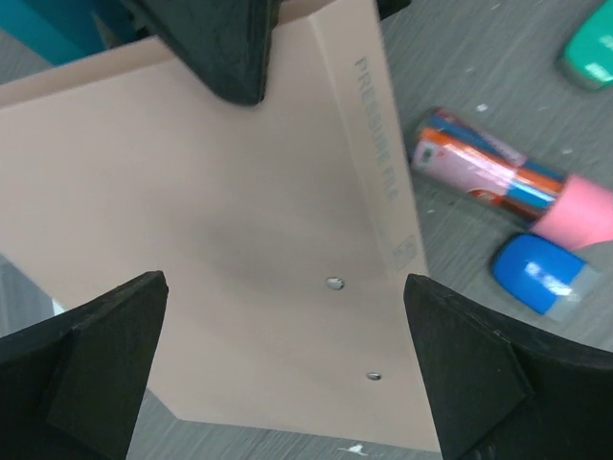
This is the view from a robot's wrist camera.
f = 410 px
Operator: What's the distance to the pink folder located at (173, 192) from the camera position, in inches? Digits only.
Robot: 6.1
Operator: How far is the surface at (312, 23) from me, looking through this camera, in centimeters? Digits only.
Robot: 10.4
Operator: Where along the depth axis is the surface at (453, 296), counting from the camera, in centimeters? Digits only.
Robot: 11.7
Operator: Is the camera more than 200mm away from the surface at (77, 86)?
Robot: No
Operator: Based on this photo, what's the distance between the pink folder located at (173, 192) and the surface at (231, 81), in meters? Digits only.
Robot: 0.060
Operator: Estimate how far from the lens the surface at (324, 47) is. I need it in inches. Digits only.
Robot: 4.3
